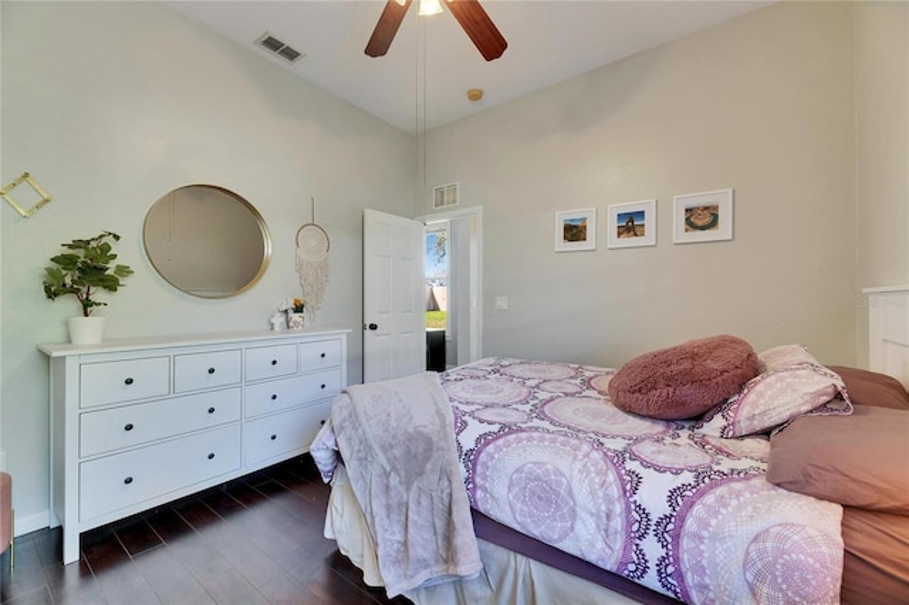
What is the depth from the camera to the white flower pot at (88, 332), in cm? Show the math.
Opposite edges: (67, 328), (104, 328)
Actual size across the line of sight ≈ 19.4 cm
Apparent size = 104 - 67 = 37 px
Focal length ≈ 360 px
Depth = focal length · actual size / apparent size = 360 · 19.4 / 37 = 188.8 cm
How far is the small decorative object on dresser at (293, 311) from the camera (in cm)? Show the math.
Opposite edges: (294, 297), (294, 329)
Actual size across the line of sight ≈ 25.1 cm
Apparent size = 329 - 297 = 32 px
Depth = focal length · actual size / apparent size = 360 · 25.1 / 32 = 282.4 cm
